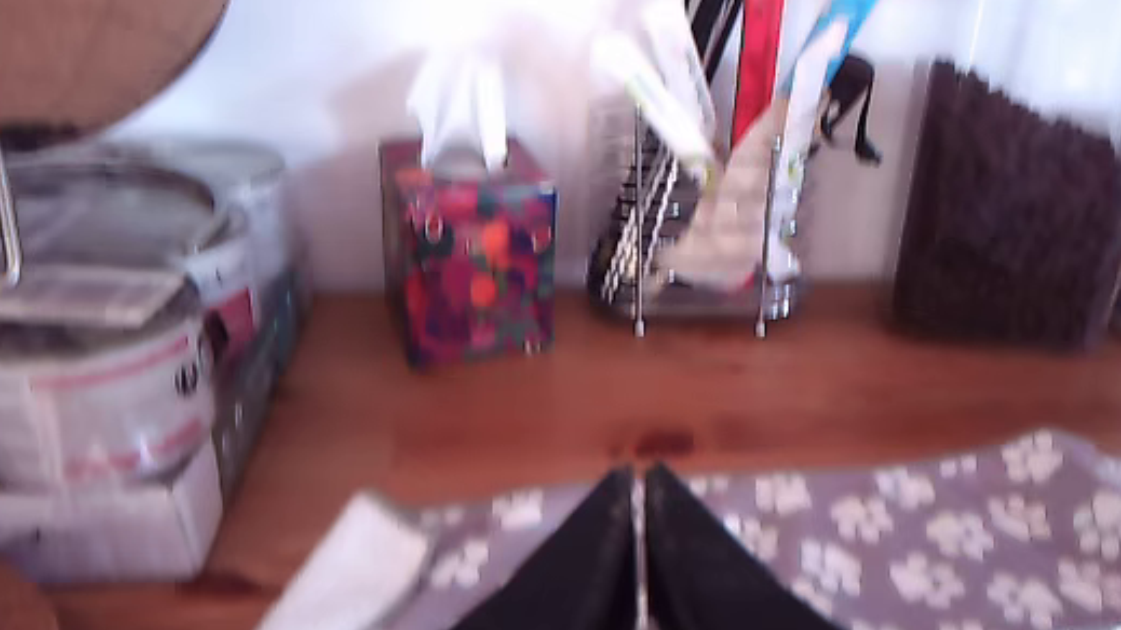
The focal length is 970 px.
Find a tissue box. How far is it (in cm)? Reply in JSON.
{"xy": [471, 262], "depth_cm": 60.6}
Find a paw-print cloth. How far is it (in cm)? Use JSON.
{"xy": [1022, 510], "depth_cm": 51.1}
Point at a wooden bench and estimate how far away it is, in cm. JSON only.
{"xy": [763, 389], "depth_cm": 61.9}
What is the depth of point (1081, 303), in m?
0.658
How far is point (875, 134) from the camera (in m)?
0.735
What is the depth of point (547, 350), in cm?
65.7
